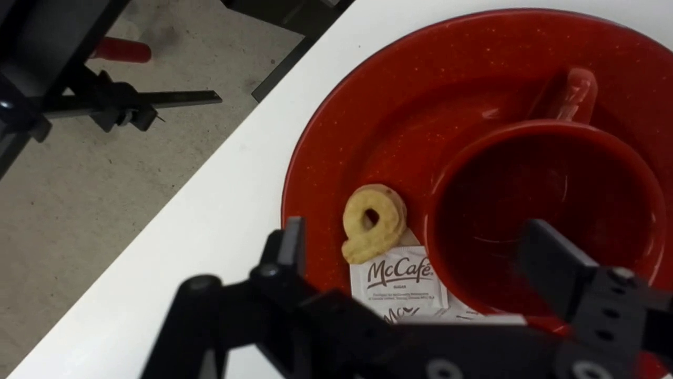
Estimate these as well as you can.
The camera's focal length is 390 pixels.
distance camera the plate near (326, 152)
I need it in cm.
It's about 24.9 cm away.
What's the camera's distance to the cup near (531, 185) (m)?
Looks like 0.238 m.
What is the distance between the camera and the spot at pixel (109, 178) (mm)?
Its depth is about 1534 mm.
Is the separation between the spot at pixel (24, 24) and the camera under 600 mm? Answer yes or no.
Yes.
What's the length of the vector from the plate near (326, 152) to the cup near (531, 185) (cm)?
My estimate is 12.9 cm.
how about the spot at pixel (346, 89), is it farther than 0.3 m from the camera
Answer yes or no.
No.
